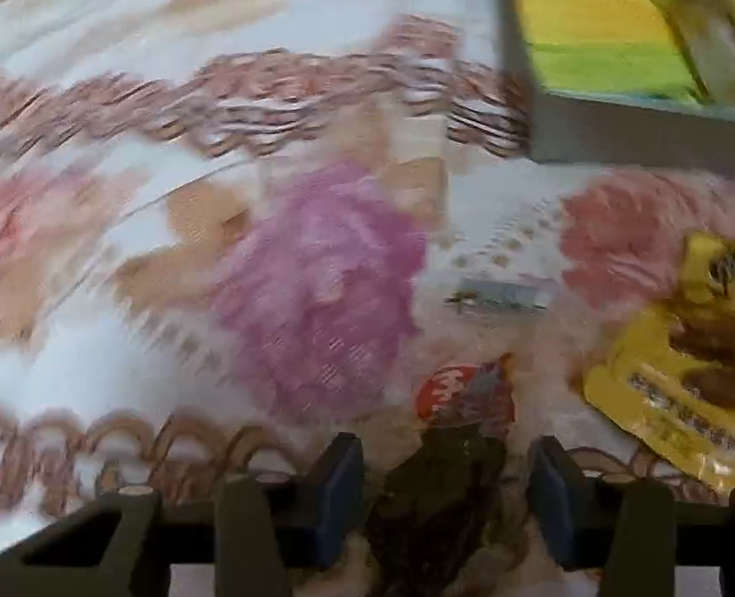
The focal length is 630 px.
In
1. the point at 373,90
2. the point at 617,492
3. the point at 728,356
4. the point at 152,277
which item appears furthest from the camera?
the point at 373,90

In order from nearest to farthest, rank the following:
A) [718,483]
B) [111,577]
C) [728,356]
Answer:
[111,577]
[718,483]
[728,356]

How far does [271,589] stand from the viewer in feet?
0.232

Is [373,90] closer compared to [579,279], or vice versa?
[579,279]

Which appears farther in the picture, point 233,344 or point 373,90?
point 373,90

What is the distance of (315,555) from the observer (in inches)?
3.82

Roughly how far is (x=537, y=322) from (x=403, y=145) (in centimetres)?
8.1

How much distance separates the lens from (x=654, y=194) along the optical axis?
0.743 ft

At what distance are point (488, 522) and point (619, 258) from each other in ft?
0.358

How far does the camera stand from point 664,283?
0.653ft

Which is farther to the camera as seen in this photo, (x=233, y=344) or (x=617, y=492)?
(x=233, y=344)

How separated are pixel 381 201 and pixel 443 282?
3.4 cm

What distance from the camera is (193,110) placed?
0.828ft

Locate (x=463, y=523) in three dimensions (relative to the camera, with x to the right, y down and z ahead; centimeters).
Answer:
(2.2, 5.4, 14.4)

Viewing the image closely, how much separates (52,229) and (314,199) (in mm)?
102

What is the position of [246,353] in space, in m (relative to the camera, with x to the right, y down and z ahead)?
(-0.036, 0.016, 0.182)

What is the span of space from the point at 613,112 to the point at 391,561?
0.178 meters

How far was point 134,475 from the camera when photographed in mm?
165

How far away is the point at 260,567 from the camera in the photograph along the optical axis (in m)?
0.075

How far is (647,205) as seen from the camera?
0.224 metres

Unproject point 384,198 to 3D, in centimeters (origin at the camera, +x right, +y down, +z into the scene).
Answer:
(0.5, -3.2, 20.0)

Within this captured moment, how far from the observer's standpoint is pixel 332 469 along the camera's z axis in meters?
0.114
